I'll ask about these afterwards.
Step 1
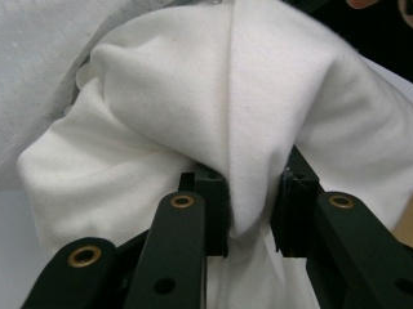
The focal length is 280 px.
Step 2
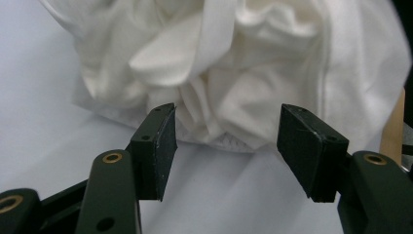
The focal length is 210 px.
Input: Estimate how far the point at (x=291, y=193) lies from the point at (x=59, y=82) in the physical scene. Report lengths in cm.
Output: 20.0
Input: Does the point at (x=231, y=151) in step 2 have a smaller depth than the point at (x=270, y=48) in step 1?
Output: no
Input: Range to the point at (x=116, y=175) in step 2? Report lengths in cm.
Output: 6.2
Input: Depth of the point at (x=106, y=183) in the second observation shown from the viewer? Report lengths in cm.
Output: 5.8
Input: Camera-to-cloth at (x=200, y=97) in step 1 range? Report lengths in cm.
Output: 8.4
